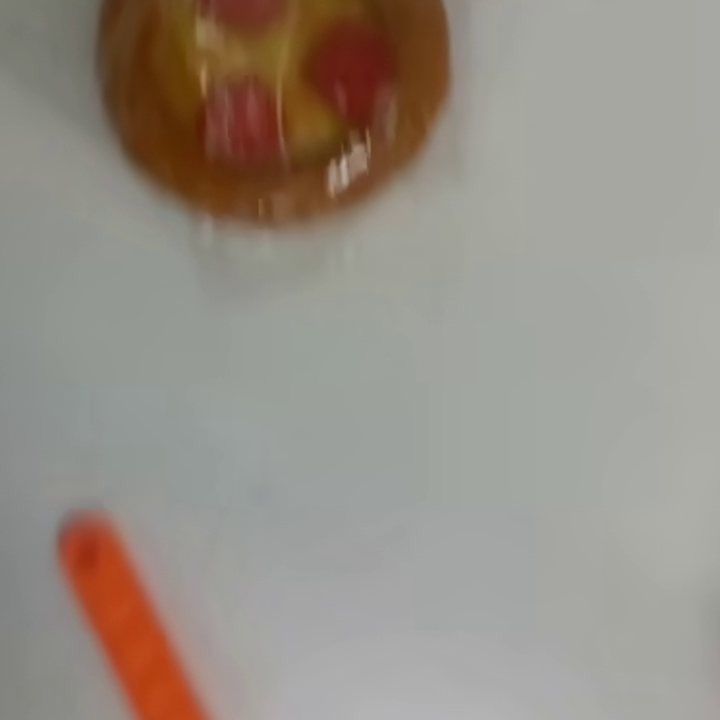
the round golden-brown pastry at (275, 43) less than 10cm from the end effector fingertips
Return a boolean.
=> false
